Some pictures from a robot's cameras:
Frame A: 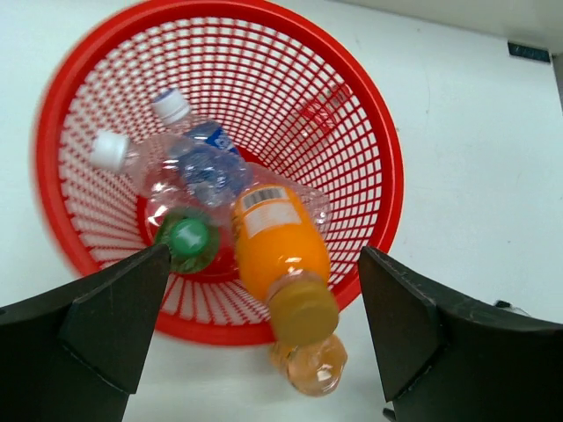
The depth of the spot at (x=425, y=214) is 0.529 m.
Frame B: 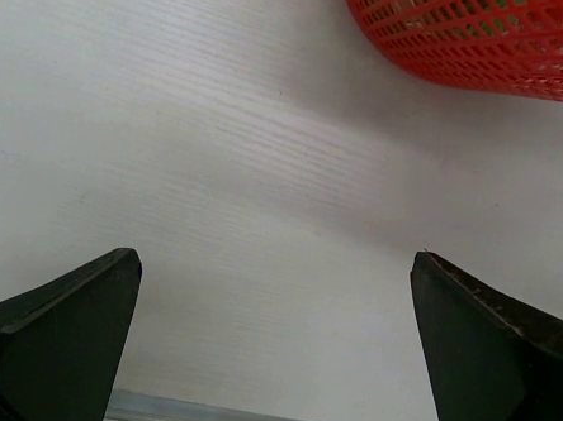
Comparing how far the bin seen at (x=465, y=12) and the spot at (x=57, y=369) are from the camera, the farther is the bin seen at (x=465, y=12).
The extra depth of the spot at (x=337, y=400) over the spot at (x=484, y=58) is 0.144 m.
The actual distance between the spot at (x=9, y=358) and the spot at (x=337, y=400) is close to 0.301 m.
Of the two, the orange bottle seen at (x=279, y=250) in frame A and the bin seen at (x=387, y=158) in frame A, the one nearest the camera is the orange bottle.
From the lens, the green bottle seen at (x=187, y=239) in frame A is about 0.297 m away.
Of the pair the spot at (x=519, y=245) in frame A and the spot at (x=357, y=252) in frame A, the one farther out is the spot at (x=519, y=245) in frame A.
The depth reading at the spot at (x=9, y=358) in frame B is 0.084 m.
